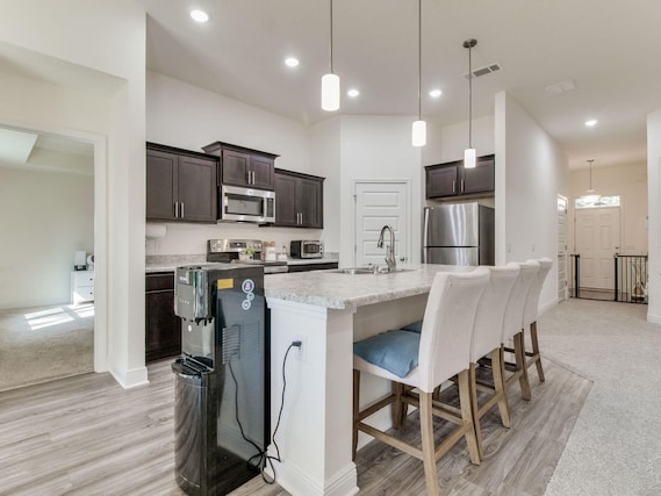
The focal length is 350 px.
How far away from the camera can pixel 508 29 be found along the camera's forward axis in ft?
10.0

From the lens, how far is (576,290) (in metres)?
7.41

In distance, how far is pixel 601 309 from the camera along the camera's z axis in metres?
5.85

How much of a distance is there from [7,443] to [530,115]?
6.49m

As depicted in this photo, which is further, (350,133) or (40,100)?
(350,133)

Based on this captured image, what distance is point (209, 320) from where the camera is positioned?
1505 mm

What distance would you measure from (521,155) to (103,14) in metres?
4.93

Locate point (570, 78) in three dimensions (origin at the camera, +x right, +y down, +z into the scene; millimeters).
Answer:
(2789, -1965, 3924)

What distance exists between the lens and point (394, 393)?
2075 mm

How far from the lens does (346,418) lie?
5.11 feet

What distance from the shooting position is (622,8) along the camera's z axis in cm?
275

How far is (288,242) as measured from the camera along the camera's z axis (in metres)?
5.22

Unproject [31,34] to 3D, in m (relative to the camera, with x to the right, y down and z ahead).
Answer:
(-2.05, -1.47, 2.43)

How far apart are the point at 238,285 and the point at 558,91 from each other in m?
4.76

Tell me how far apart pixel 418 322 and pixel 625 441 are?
1316 mm

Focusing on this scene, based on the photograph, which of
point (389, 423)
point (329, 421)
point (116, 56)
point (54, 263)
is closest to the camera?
point (329, 421)

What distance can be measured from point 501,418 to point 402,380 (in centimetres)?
110

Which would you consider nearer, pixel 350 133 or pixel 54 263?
pixel 350 133

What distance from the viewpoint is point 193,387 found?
4.96ft

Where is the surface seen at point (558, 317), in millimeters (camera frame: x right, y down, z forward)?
(3482, 1064, 5180)

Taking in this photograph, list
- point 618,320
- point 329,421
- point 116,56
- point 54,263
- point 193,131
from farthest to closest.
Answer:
point 54,263 → point 618,320 → point 193,131 → point 116,56 → point 329,421

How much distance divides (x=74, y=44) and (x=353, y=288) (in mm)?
2789

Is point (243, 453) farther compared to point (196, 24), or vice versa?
point (196, 24)
